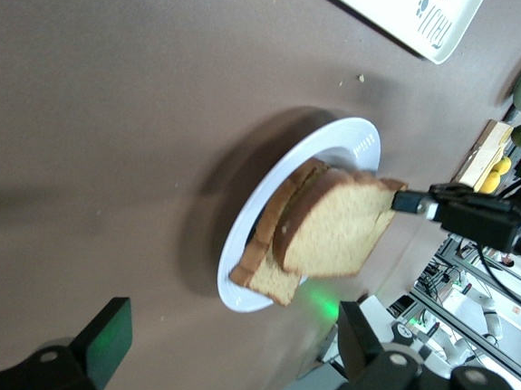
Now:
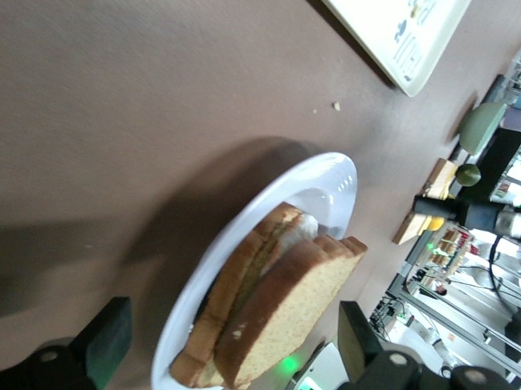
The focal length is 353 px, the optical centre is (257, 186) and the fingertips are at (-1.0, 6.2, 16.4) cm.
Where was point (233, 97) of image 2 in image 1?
[270, 77]
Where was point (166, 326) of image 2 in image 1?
[225, 245]
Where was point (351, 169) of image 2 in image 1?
[372, 131]
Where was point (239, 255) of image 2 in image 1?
[278, 198]
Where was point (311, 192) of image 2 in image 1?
[337, 149]
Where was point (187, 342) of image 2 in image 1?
[240, 258]
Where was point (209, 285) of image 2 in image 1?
[255, 219]
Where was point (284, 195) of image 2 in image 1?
[313, 152]
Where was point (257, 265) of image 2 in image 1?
[292, 205]
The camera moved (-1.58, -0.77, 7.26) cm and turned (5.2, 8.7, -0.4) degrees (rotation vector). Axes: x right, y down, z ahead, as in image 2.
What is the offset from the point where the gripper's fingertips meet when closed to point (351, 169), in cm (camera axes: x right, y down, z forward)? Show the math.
In image 1: (372, 131)
Lens distortion: small
Corrected for the turn = (372, 131) rotated by (-5.2, -8.7, 0.4) degrees = (315, 165)
Parallax in x = 315 - 351 = -36 px
Pixels from centre = 315 - 257 = 58 px
Depth = (focal length * move right - pixels from centre * move ahead) / parallax = (353 * (-1.58) - 58 * 7.26) / (-36) = (-557.74 - 421.08) / (-36) = -978.82 / (-36) = 27.2 cm
Right of the camera = (x - centre x) * depth / focal length = (351 - 257) * 27.2 / 353 = 7.2 cm
Down from the camera = (y - centre y) * depth / focal length = (169 - 186) * 27.2 / 353 = -1.3 cm
From the fingertips = (right, down, depth) - fingertips = (7.2, -1.3, 27.2) - (-1.0, 6.2, 16.4) = (8.2, -7.5, 10.8) cm
Is that point where the fingertips would close? no
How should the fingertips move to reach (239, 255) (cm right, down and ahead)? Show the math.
In image 1: (278, 198)
Lens distortion: small
Corrected for the turn = (278, 198) rotated by (-5.2, -8.7, 0.4) degrees = (224, 230)
Parallax in y = 230 - 255 = -25 px
Pixels from centre = 230 - 186 = 44 px
Depth = (focal length * move down - pixels from centre * move ahead) / parallax = (353 * (-0.77) - 44 * 7.26) / (-25) = (-271.81 - 319.44) / (-25) = -591.25 / (-25) = 23.6 cm
Right of the camera = (x - centre x) * depth / focal length = (239 - 257) * 23.6 / 353 = -1.2 cm
Down from the camera = (y - centre y) * depth / focal length = (255 - 186) * 23.6 / 353 = 4.6 cm
From the fingertips = (right, down, depth) - fingertips = (-1.2, 4.6, 23.6) - (-1.0, 6.2, 16.4) = (-0.2, -1.6, 7.2) cm
Is that point where the fingertips would close? no
